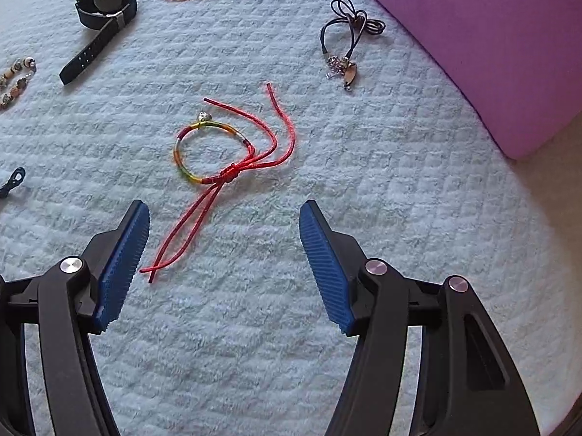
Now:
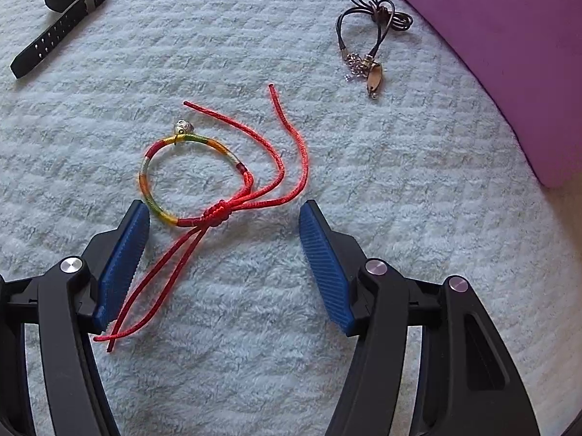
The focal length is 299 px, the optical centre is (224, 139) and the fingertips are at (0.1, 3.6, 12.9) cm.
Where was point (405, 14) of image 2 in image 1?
[379, 21]
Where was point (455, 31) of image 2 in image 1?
[426, 32]
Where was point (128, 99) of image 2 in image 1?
[161, 98]
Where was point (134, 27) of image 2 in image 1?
[161, 42]
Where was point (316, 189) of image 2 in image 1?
[301, 155]
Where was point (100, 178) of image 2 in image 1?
[143, 155]
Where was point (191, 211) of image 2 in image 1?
[211, 174]
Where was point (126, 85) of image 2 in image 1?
[158, 88]
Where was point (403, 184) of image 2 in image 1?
[370, 153]
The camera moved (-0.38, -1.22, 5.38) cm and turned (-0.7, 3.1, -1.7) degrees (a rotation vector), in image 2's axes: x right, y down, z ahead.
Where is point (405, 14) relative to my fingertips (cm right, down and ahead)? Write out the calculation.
Match in image 1: (379, 21)
Lens distortion: too large to triangulate
Estimated depth ≈ 16.9 cm
Right of the camera ≈ 12.8 cm
Down from the camera ≈ -8.8 cm
Offset = (right, down, depth) - fingertips = (12.8, -8.8, 16.9) - (0.1, 3.6, 12.9) = (12.7, -12.4, 4.0) cm
If I closed now, would that point be between the fingertips? no
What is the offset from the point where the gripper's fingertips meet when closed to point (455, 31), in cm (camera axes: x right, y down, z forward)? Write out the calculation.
Match in image 1: (426, 32)
Lens distortion: too large to triangulate
Estimated depth ≈ 15.2 cm
Right of the camera ≈ 16.2 cm
Down from the camera ≈ -7.6 cm
Offset = (right, down, depth) - fingertips = (16.2, -7.6, 15.2) - (0.1, 3.6, 12.9) = (16.1, -11.2, 2.3) cm
If I closed now, would that point be between the fingertips? no
